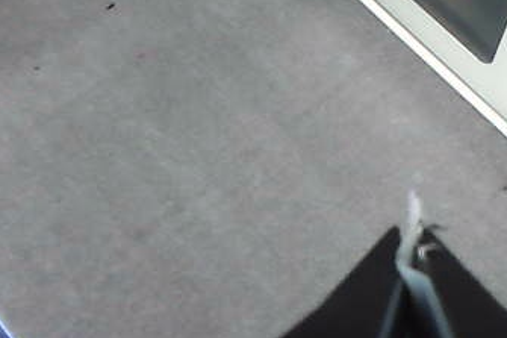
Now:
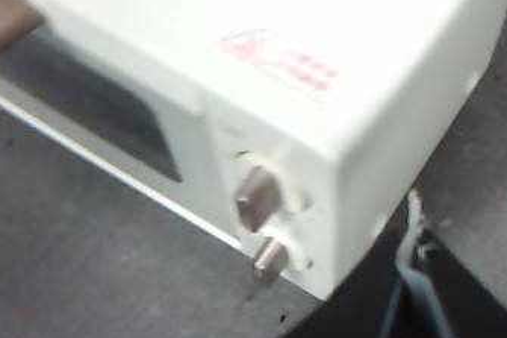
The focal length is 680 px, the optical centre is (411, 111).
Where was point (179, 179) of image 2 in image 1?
[489, 60]
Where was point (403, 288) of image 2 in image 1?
on the gripper
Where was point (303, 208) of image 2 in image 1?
out of view
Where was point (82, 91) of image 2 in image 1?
out of view
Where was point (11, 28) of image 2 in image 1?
out of view
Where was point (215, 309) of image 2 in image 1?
[471, 190]
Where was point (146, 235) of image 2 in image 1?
[415, 104]
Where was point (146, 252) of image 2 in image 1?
[413, 119]
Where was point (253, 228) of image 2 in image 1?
out of view
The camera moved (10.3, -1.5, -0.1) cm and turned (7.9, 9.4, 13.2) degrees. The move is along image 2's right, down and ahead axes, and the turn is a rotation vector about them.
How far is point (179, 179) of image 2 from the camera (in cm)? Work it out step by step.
Same point in image 1: (489, 60)
Lens distortion: small
Without the rotation = (489, 60) rotated by (-7.9, -9.4, -13.2) degrees = (375, 150)
Parallax in x = 375 − 179 = 196 px
Pixels from centre = 375 − 411 = -36 px
Depth = (focal length × move right − pixels from centre × move ahead) ÷ parallax = (680 × 10.3 − (-36) × (-0.1)) ÷ 196 = (7004 − 3.6) ÷ 196 = 7000.4 ÷ 196 = 35.7 cm
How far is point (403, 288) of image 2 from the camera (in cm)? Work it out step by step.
Same point in image 1: it moves with the camera, so can't triangulate
Depth ≈ 11.0 cm
